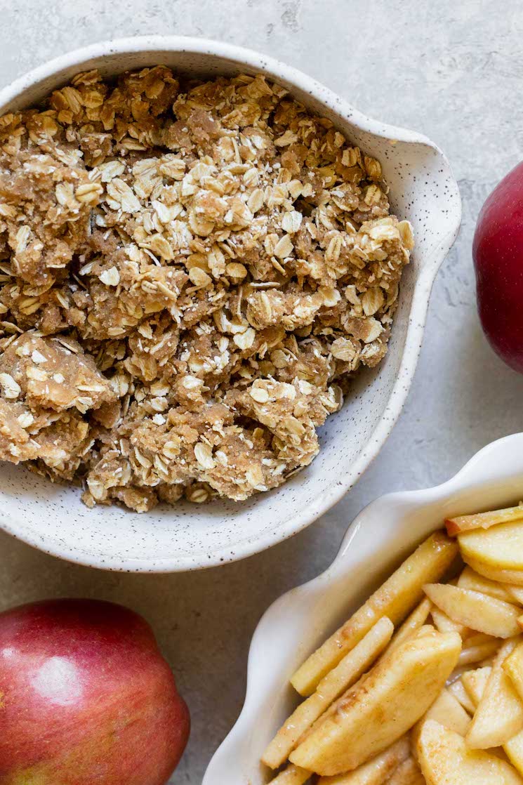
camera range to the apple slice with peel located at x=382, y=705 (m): 0.429
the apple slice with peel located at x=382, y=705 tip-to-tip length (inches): 2.6
